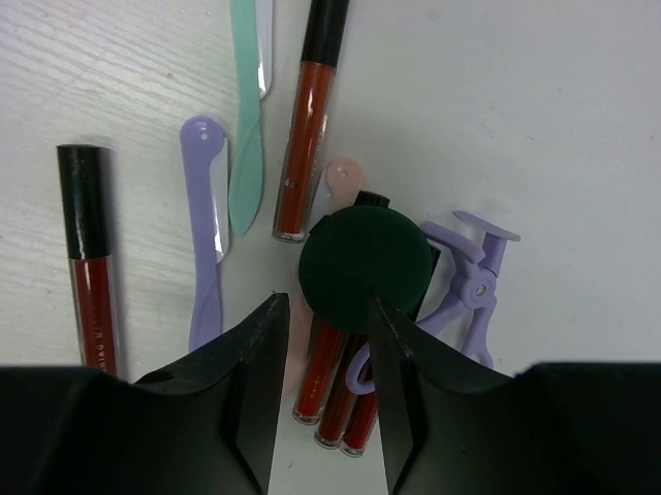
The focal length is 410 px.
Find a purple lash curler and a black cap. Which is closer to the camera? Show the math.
Purple lash curler: pixel (471, 293), depth ≈ 17.0 cm
Black cap: pixel (81, 162), depth ≈ 13.2 cm
Depths: 13.2 < 17.0
Closer to the camera: black cap
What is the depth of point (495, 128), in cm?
17.1
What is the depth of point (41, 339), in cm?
15.2
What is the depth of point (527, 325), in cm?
20.2
